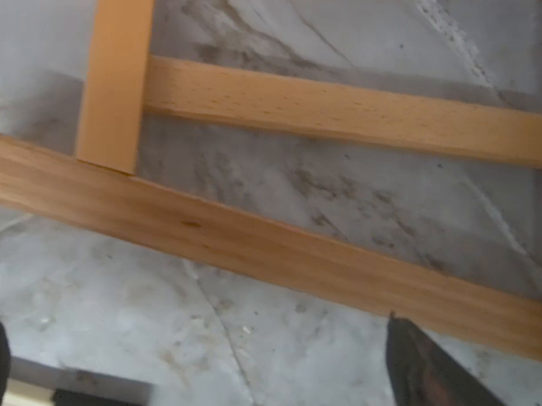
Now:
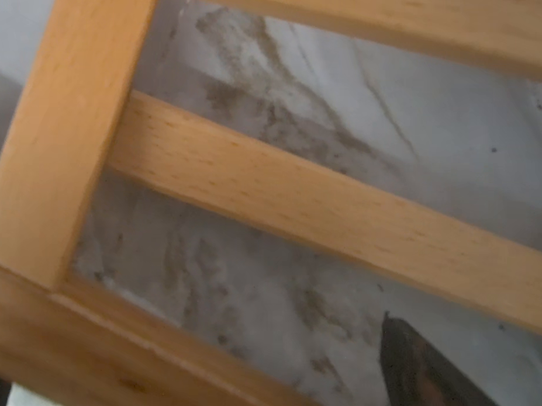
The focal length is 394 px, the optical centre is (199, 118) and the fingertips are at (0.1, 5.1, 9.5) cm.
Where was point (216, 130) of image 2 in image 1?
[209, 67]
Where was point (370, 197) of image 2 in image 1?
[320, 87]
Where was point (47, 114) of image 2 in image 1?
[106, 69]
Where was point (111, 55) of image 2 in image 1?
[137, 25]
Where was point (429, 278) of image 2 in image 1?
[372, 131]
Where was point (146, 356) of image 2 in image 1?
[196, 204]
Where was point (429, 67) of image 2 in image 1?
out of view
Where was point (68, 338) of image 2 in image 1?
[145, 202]
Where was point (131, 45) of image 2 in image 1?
[148, 17]
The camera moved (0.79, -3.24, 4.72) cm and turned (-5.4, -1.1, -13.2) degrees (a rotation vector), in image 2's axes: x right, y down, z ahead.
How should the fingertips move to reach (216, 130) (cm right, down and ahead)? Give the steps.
In image 1: (209, 67)
Lens distortion: small
With the camera's turn undone = (209, 67) rotated by (5.4, 1.1, 13.2) degrees = (233, 34)
Shift in y = 34 - 130 = -96 px
Pixels from centre = 34 - 118 = -84 px
Depth = (focal length * move down - pixels from centre * move ahead) / shift = (394 * (-3.24) - (-84) * 4.72) / (-96) = (-1276.56 - (-396.48)) / (-96) = -880.08 / (-96) = 9.2 cm
Right of the camera = (x - centre x) * depth / focal length = (216 - 199) * 9.2 / 394 = 0.4 cm
Down from the camera = (y - centre y) * depth / focal length = (130 - 118) * 9.2 / 394 = 0.3 cm
Offset = (right, down, depth) - fingertips = (0.4, 0.3, 9.2) - (0.1, 5.1, 9.5) = (0.3, -4.8, -0.3) cm
If I closed now, would that point be between the fingertips? no
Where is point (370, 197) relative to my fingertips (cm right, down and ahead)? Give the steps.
In image 1: (320, 87)
Lens distortion: small
With the camera's turn undone = (320, 87) rotated by (5.4, 1.1, 13.2) degrees = (338, 79)
Shift in y = 79 - 197 = -118 px
Pixels from centre = 79 - 118 = -39 px
Depth = (focal length * move down - pixels from centre * move ahead) / shift = (394 * (-3.24) - (-39) * 4.72) / (-118) = (-1276.56 - (-184.08)) / (-118) = -1092.48 / (-118) = 9.3 cm
Right of the camera: about 4.1 cm
Down from the camera: about 1.7 cm
Offset = (right, down, depth) - fingertips = (4.1, 1.7, 9.3) - (0.1, 5.1, 9.5) = (4.0, -3.4, -0.2) cm
If I closed now, would that point be between the fingertips? no
